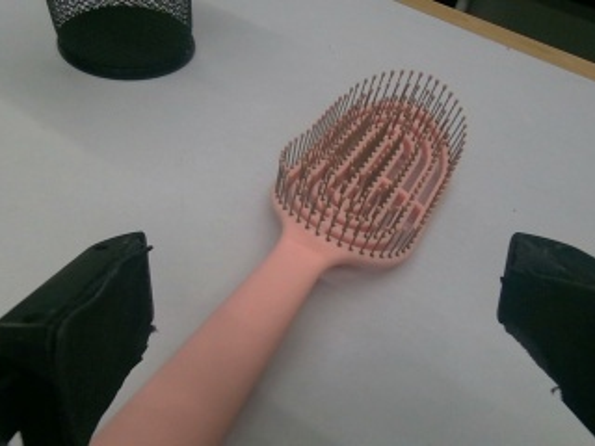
Query: Give me the range from the camera to the brush @ x=380, y=168. Reply in plain English.
Result: Close to 0.199 m.
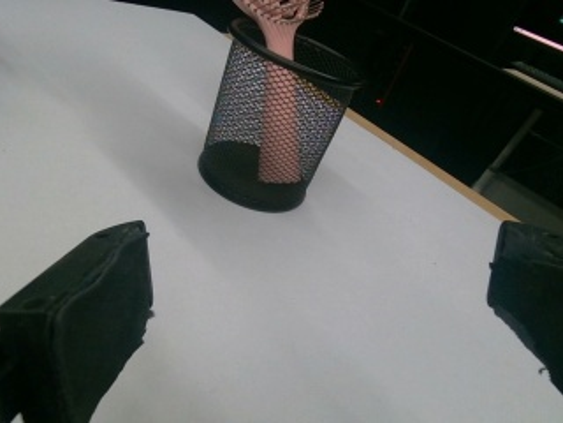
Query: Give me the range from the camera to the spot at x=535, y=147. Reply in plain English.
Result: Close to 1.471 m.
